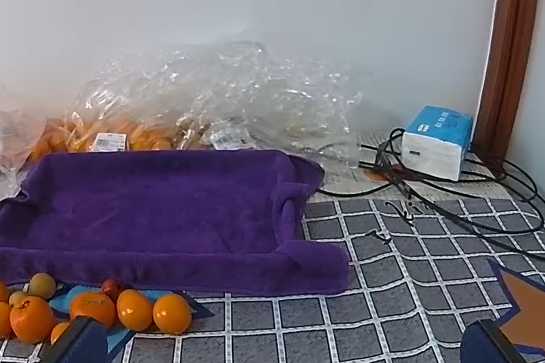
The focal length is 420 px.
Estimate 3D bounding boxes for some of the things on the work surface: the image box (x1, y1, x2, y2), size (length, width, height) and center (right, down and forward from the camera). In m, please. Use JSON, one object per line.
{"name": "orange fruit", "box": [9, 296, 55, 345], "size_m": [0.039, 0.026, 0.033], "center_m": [-0.205, 0.121, 0.300]}
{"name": "orange fruit", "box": [117, 289, 153, 331], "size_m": [0.031, 0.025, 0.022], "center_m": [-0.118, 0.111, 0.329]}
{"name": "orange fruit", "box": [152, 293, 193, 335], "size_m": [0.029, 0.022, 0.021], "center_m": [-0.084, 0.112, 0.329]}

